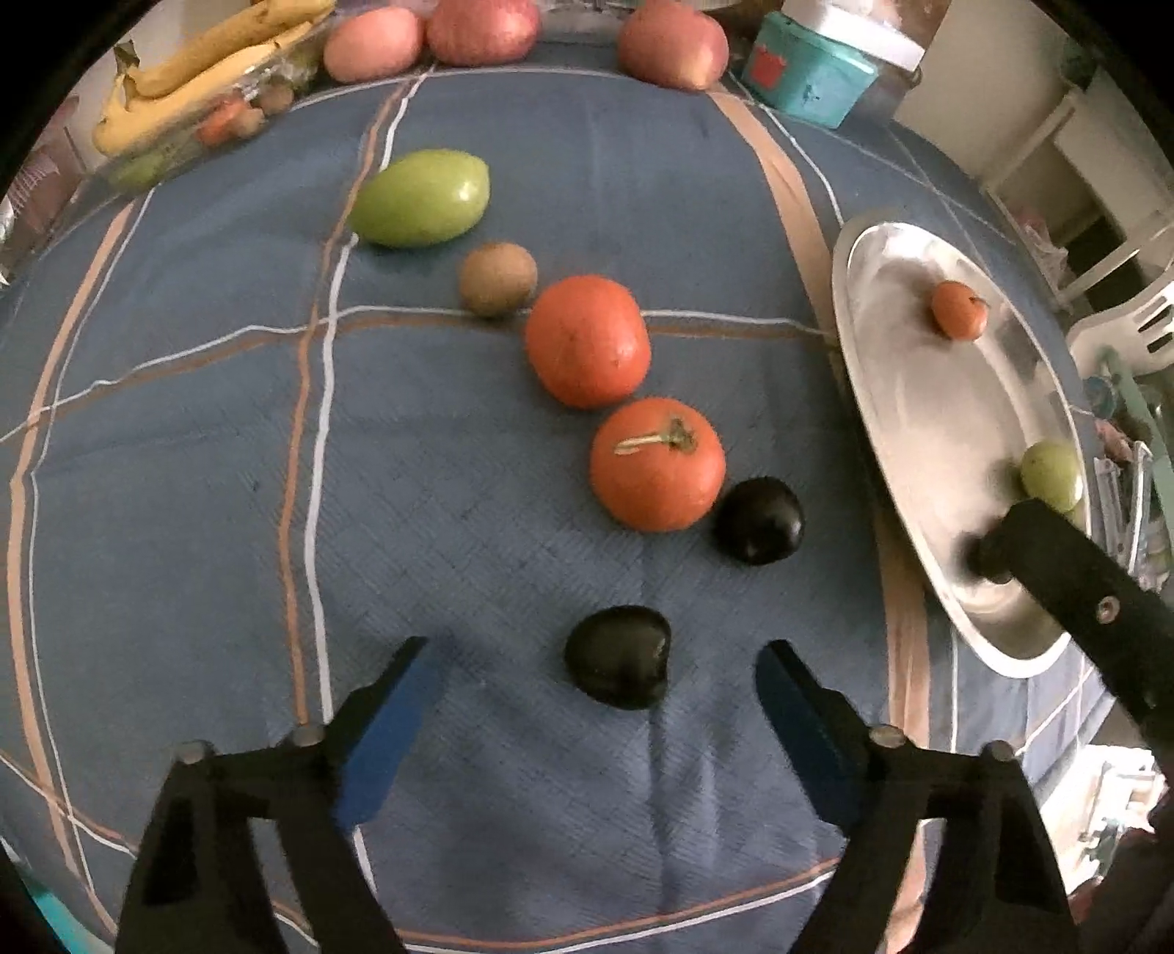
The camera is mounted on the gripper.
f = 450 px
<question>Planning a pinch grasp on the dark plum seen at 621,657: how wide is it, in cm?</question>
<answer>about 2.6 centimetres</answer>
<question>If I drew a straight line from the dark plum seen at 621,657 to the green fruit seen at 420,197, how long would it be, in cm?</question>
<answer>about 15.5 centimetres</answer>
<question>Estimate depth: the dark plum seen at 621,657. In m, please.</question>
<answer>about 0.104 metres</answer>
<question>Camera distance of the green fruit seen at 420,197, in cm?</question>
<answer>about 11.5 centimetres</answer>
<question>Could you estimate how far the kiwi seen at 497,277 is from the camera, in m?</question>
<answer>about 0.122 metres</answer>
